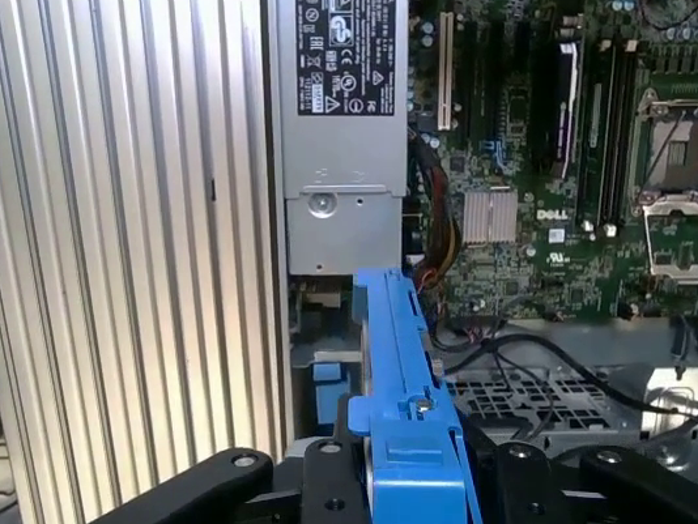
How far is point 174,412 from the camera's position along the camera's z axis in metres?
0.52

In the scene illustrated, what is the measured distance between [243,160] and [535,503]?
0.42 metres

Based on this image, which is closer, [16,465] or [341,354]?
[341,354]

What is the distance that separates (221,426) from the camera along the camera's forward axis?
20.60 inches

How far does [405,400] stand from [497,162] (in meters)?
0.34

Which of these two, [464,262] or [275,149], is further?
[464,262]

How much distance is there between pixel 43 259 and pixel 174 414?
193mm

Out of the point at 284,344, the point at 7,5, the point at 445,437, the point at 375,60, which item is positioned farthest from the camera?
the point at 7,5

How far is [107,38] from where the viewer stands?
439mm

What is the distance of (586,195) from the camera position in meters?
0.43

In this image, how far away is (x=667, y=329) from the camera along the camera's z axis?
1.574ft

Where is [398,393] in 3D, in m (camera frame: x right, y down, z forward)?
(0.013, 0.035, 0.135)

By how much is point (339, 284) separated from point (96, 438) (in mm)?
334

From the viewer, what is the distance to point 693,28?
403mm

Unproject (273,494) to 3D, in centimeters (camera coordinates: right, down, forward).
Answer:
(-1.5, 4.7, 10.5)

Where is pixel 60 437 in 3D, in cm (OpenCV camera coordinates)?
(-29.1, 17.7, 52.3)

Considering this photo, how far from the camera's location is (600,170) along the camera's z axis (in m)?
0.42

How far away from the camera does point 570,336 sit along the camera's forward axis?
48.1 cm

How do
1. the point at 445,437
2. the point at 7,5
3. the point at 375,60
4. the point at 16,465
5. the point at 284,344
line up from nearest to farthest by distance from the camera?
the point at 445,437, the point at 375,60, the point at 284,344, the point at 7,5, the point at 16,465

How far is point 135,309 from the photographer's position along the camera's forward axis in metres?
0.50

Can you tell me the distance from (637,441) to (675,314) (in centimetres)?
13.5

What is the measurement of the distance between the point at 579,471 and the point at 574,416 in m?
0.34

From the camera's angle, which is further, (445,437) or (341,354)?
(341,354)
